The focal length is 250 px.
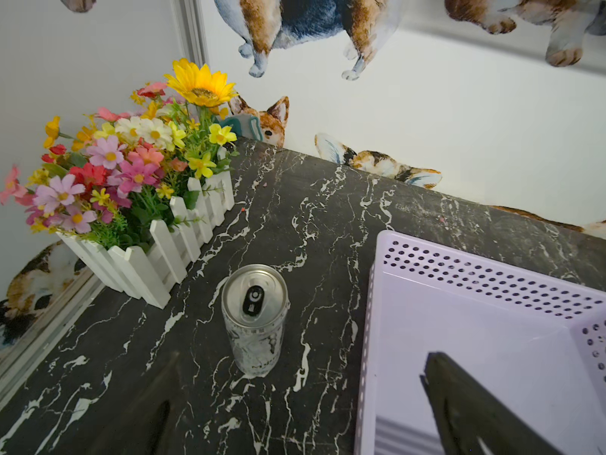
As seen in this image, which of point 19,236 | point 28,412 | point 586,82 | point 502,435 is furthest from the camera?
point 586,82

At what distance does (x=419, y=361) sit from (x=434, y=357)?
285mm

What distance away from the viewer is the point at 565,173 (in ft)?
1.576

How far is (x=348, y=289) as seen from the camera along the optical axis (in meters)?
0.388

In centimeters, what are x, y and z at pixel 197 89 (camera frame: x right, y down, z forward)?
(-11.6, -14.3, 28.1)

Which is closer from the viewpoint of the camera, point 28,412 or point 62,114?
point 28,412

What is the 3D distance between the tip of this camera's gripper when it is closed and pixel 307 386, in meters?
0.245

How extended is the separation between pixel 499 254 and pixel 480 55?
32.3 cm

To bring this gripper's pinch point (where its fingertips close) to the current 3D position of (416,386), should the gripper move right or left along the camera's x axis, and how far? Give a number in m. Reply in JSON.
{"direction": "right", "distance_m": 0.139}

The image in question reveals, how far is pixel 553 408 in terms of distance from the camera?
0.315 meters

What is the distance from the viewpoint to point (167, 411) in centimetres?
8.7

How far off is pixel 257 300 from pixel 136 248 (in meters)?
0.146

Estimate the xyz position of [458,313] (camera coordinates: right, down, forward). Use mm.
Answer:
(233, 120, 378)

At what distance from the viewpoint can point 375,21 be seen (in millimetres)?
410

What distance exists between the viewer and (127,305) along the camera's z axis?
343 millimetres

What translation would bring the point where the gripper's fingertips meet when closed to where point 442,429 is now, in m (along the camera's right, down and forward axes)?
(0.046, 0.016, -0.009)

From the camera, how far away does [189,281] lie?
0.371m

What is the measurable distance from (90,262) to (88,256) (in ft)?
0.041

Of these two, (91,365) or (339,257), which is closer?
(91,365)

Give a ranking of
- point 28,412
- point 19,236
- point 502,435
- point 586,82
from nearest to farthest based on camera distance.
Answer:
1. point 502,435
2. point 28,412
3. point 19,236
4. point 586,82

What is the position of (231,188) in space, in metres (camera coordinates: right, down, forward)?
(-0.121, -0.062, 0.432)

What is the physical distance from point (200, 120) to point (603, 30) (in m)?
0.562

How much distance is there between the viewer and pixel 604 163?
1.481ft

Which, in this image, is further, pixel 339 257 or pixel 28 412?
pixel 339 257

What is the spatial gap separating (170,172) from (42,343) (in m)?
0.254

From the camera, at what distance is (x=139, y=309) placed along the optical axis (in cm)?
34.1

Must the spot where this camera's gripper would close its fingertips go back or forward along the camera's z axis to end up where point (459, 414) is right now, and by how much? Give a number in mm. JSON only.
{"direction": "back", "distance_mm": 17}
